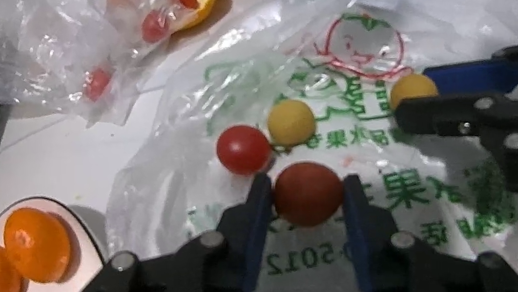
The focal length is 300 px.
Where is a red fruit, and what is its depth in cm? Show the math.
Pixel: (242, 147)
Endpoints: (225, 131), (262, 168)
Span in the image = sqrt((262 - 225)^2 + (168 - 131)^2) = 52 px
Real span ≈ 2.6 cm
Distance from the camera = focal length * real span / span in the image = 300 * 2.6 / 52 = 15.0 cm
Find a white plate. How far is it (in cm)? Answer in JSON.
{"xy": [85, 258], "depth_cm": 11.6}
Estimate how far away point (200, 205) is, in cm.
14.6
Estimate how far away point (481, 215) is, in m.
0.123
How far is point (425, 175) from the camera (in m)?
0.143
